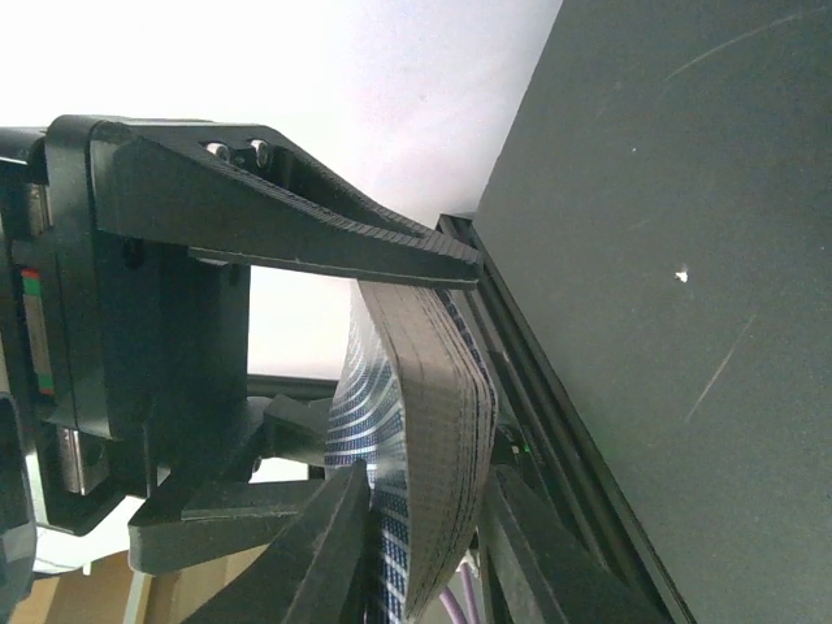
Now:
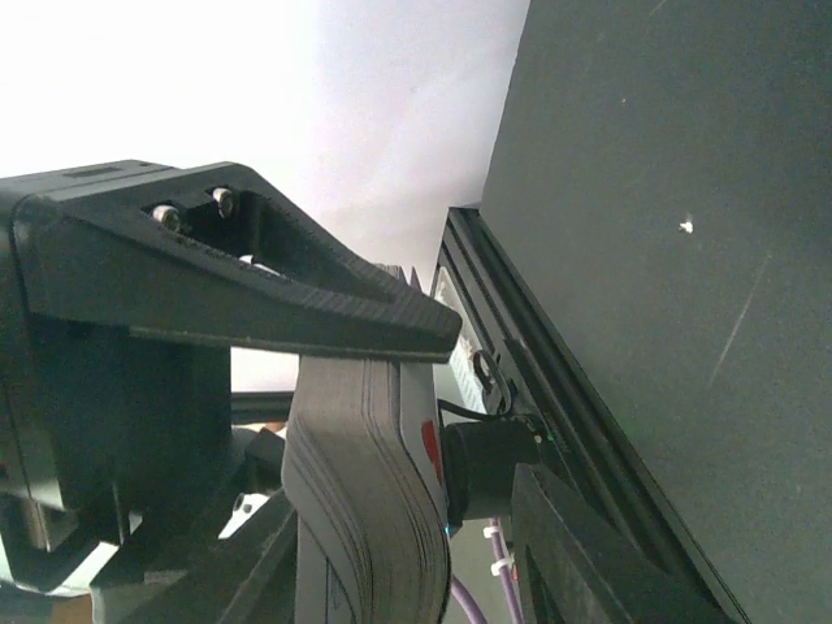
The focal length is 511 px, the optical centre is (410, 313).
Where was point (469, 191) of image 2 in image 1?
[464, 202]
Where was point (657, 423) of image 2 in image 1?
[632, 448]
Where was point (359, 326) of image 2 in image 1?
moved
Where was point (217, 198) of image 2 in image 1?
moved
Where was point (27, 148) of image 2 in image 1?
[20, 100]
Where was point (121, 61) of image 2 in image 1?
[135, 26]
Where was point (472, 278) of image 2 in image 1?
hidden
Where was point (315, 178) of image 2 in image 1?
hidden
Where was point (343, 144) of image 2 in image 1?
[348, 141]
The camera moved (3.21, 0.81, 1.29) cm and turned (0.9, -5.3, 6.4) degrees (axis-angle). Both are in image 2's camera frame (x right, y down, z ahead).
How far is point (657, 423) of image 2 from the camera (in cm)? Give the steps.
Same point in image 1: (632, 448)
Lens distortion: small
With the camera's turn undone = (632, 448) rotated by (-0.9, 5.3, -6.4) degrees = (707, 434)
Shift in x = 707 - 657 = 50 px
Pixels from centre = 707 - 410 = 297 px
Depth = (focal length · move right - pixels from centre · move ahead) / shift = (511 · 3.21 - 297 · 1.29) / 50 = (1640.31 - 383.13) / 50 = 1257.18 / 50 = 25.1 cm
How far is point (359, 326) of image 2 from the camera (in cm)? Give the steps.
Same point in image 1: it moved, so can't triangulate
Depth ≈ 9.8 cm
